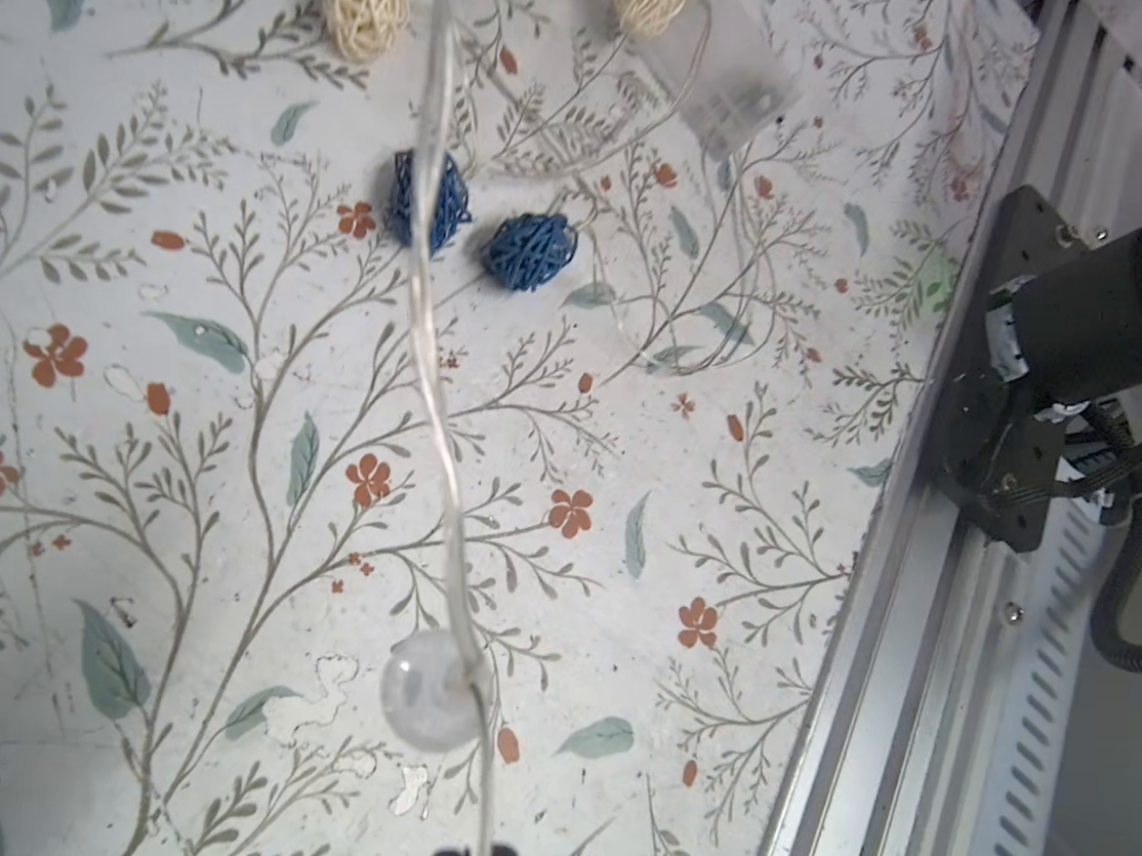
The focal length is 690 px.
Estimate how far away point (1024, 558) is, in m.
0.328
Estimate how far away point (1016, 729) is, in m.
0.302
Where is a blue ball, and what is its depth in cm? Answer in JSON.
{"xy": [534, 241], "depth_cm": 23.6}
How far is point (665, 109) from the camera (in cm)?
30.1
